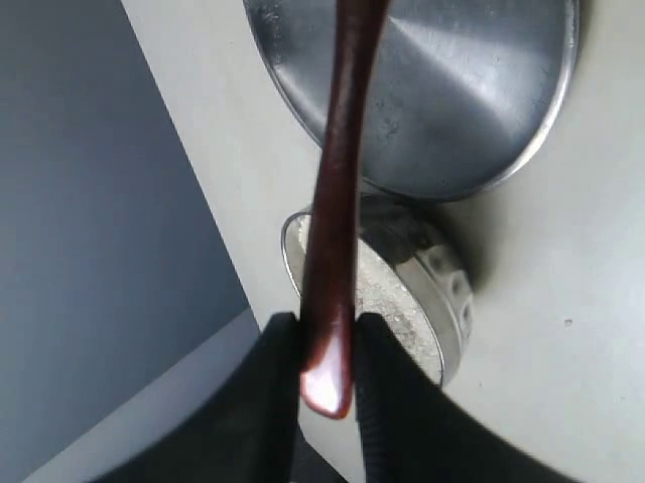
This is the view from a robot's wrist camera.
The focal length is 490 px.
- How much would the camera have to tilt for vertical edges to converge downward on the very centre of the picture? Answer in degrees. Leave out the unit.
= 64
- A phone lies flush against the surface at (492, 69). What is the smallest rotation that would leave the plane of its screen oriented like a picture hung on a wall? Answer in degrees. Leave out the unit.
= 87
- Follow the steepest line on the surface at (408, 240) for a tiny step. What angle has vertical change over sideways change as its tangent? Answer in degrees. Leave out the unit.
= 73
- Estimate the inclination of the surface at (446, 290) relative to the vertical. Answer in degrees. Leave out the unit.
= 17
